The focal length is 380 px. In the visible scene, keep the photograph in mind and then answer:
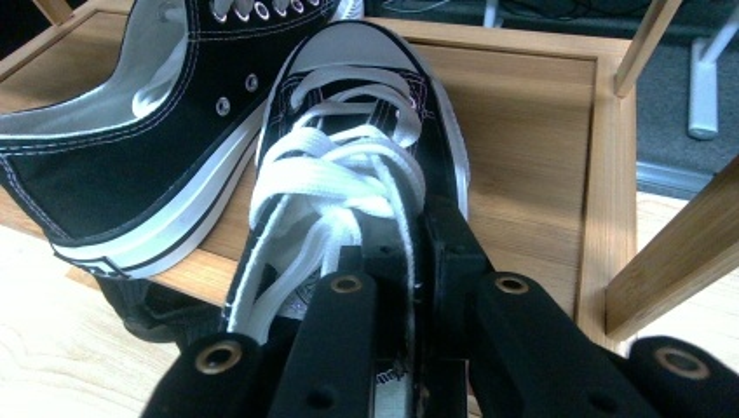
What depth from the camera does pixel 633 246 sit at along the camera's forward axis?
15.4 cm

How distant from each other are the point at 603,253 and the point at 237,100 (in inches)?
6.96

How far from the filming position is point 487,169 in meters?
0.192

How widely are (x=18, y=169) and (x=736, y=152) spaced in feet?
5.094

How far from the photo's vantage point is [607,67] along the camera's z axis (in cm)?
21.9

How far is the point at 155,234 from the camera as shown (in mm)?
158

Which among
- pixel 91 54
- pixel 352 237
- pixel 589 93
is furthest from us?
pixel 91 54

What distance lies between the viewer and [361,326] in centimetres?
6.2

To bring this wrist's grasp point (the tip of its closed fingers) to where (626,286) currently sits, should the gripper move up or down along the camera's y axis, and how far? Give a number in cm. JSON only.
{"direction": "down", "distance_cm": 2.0}

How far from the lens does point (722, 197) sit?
0.088m

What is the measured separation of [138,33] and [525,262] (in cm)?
20.4

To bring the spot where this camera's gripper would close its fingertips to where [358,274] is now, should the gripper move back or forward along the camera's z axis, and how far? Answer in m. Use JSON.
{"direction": "back", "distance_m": 0.036}

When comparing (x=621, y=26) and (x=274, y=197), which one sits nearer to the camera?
(x=274, y=197)

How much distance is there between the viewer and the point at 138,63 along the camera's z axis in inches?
7.07

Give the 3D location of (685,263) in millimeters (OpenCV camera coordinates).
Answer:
(81, 14, 96)

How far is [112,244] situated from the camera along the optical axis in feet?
0.498

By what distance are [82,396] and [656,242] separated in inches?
17.28

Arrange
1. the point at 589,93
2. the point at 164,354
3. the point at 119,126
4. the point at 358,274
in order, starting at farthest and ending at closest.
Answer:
1. the point at 164,354
2. the point at 589,93
3. the point at 119,126
4. the point at 358,274

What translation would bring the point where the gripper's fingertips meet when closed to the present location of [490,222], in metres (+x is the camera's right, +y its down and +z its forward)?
(0.047, 0.000, 0.062)

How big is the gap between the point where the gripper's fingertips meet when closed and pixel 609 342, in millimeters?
91

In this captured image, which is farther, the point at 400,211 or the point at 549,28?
the point at 549,28

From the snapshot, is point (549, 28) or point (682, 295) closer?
point (682, 295)

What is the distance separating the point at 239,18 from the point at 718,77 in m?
1.713

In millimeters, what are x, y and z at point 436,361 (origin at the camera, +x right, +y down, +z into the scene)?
(14, 33, 81)

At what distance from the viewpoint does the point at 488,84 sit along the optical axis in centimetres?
22.8

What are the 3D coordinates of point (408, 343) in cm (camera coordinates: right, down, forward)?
(0.9, 2.9, 8.1)

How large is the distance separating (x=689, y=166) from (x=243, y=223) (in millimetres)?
1358
